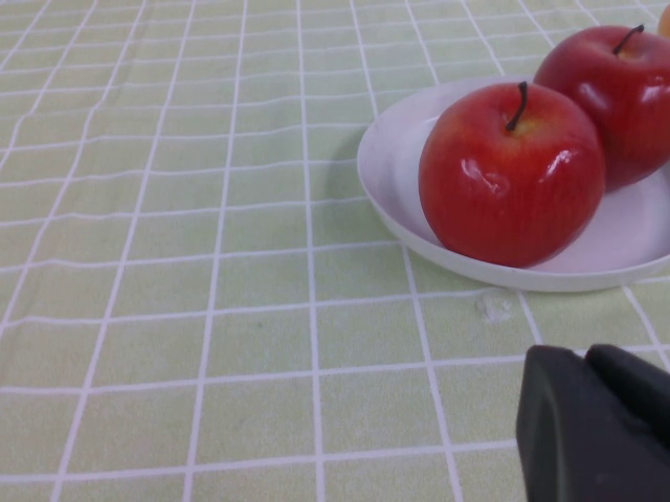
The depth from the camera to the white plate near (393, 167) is 0.372 metres.
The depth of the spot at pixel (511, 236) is 0.271 metres.
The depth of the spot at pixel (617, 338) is 0.273 metres.
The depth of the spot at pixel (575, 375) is 0.097 metres.
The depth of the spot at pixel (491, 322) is 0.284 metres.
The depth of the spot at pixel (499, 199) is 0.262 metres.
